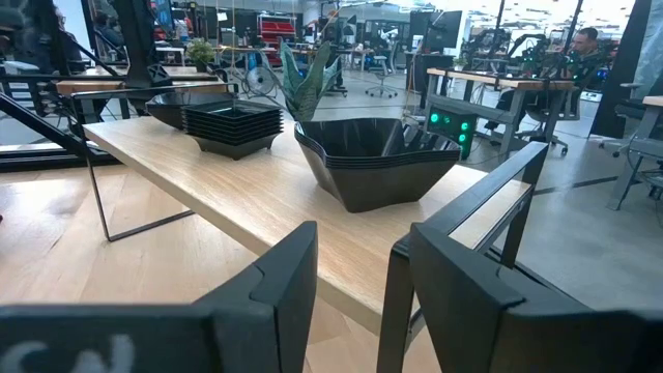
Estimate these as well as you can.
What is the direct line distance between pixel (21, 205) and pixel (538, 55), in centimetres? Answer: Around 345.2 centimetres.
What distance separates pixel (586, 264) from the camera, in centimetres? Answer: Around 183.6 centimetres.
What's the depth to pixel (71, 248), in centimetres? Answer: Around 37.3 centimetres.
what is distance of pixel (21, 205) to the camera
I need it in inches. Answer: Around 18.3 inches.
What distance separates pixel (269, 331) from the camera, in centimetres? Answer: Around 5.5 centimetres.
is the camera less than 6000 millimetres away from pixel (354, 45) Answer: Yes.
